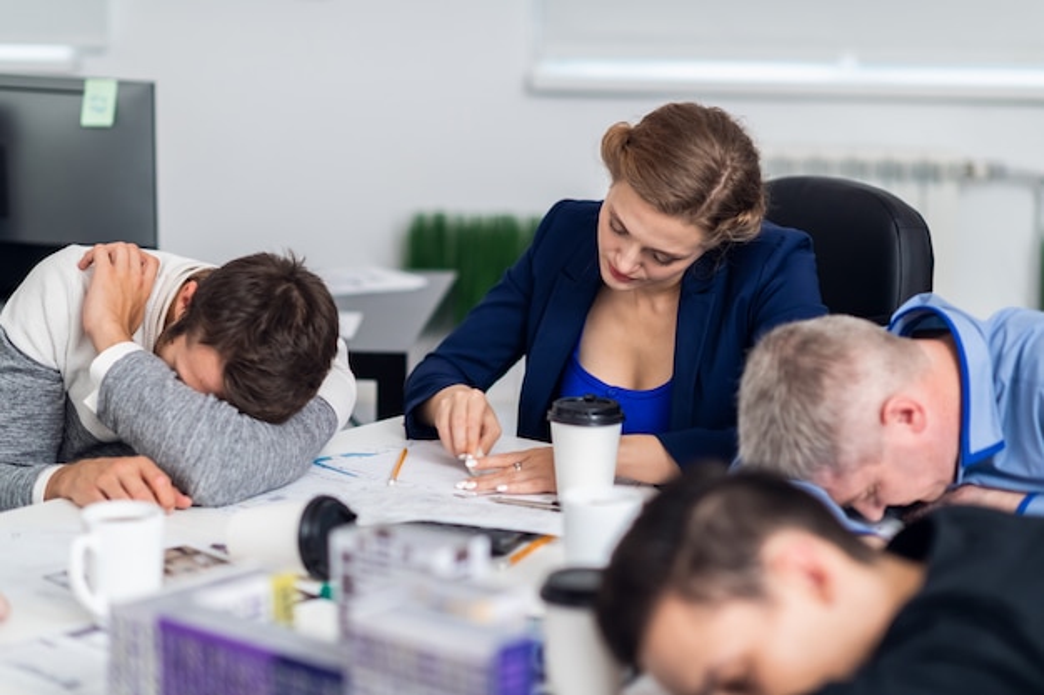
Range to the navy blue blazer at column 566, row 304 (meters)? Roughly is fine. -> 2.89 m
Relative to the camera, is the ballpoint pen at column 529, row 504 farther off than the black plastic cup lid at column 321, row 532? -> Yes
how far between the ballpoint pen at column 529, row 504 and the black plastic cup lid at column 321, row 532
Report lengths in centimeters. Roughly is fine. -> 41 cm
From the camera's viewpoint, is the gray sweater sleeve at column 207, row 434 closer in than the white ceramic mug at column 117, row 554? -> No
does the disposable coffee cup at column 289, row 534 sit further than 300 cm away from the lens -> No
